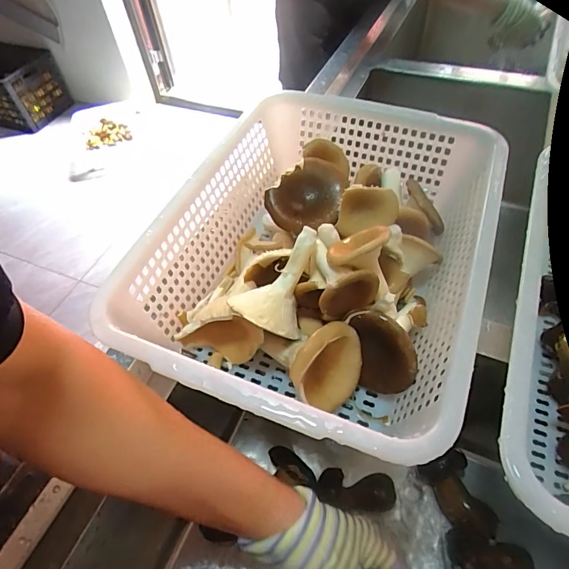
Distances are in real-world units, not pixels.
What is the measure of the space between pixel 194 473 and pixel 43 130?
2434 millimetres

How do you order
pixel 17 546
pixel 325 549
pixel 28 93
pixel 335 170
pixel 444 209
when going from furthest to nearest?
1. pixel 28 93
2. pixel 444 209
3. pixel 335 170
4. pixel 17 546
5. pixel 325 549

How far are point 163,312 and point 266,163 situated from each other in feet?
0.83

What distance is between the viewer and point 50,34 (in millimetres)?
2022

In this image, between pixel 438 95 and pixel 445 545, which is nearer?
pixel 445 545

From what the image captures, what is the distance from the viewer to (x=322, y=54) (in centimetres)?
99.5

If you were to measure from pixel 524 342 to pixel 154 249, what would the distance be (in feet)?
1.06

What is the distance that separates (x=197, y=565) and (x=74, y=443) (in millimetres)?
367

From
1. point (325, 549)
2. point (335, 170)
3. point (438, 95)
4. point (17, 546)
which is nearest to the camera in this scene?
point (325, 549)

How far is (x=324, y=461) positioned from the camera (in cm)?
60.6

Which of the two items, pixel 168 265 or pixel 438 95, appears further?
pixel 438 95

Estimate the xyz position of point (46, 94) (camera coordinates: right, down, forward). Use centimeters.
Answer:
(-125.8, -100.4, 214.1)

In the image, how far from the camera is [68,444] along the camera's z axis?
0.27 metres

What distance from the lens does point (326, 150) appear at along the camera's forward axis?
1.637 feet

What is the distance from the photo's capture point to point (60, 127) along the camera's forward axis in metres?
2.16

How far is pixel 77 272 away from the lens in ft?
5.09

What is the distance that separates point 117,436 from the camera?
282 mm

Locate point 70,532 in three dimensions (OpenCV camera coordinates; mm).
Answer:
(-183, 212, 345)

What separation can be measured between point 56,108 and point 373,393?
250.6 cm

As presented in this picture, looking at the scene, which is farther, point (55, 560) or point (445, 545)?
point (445, 545)

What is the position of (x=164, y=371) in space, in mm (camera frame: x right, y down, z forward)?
(-90, 65, 302)

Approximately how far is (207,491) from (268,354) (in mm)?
155

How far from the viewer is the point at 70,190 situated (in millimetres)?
1974
